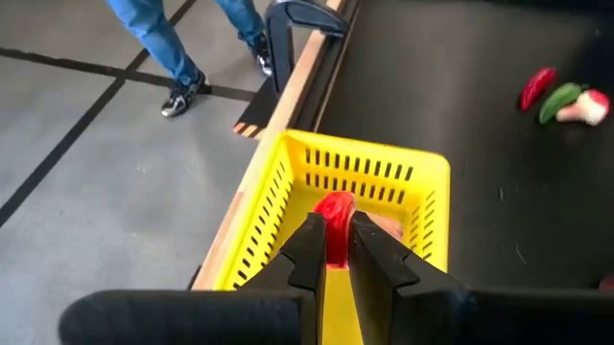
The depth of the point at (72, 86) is 158 cm.
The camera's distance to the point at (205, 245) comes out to 105 cm.
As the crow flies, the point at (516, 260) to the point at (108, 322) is 24 cm.
